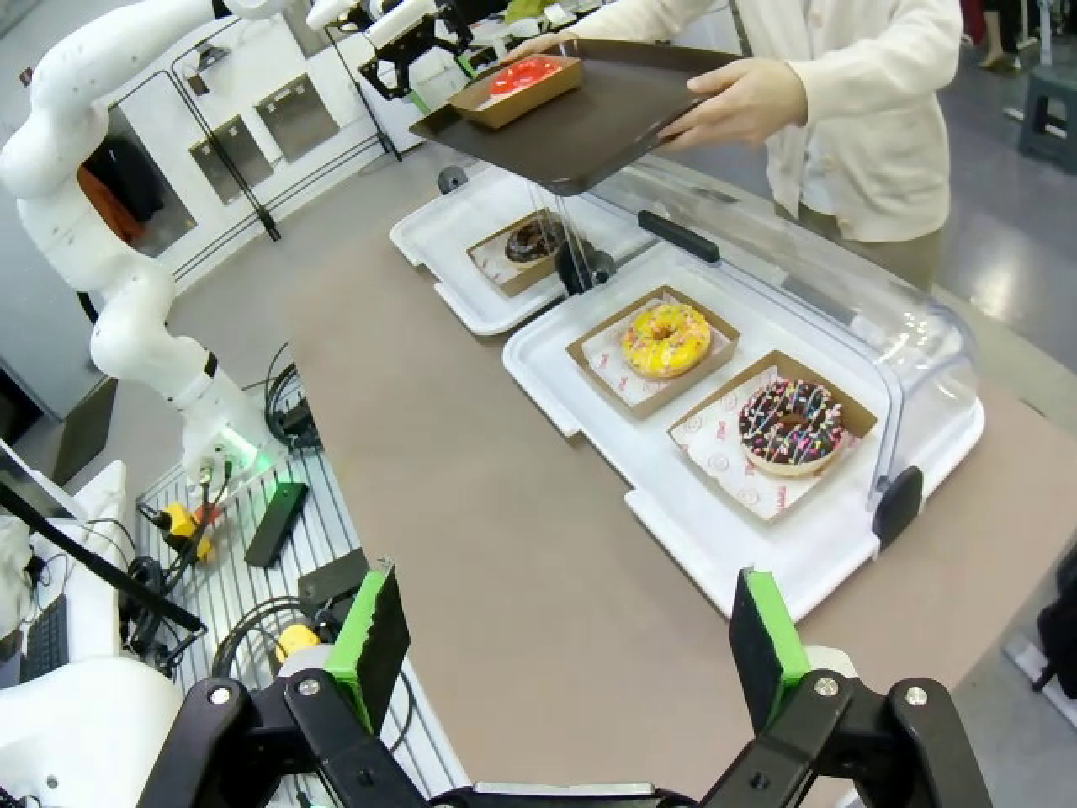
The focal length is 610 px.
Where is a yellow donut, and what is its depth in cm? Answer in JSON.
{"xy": [667, 340], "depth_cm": 61.4}
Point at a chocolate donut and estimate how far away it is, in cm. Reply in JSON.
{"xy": [535, 231], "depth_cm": 85.6}
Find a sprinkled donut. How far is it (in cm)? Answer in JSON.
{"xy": [791, 421], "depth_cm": 49.3}
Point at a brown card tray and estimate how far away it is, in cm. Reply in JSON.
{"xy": [574, 142], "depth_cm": 55.9}
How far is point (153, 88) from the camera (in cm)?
295.1
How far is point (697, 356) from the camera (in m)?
0.59
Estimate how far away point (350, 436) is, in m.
0.75
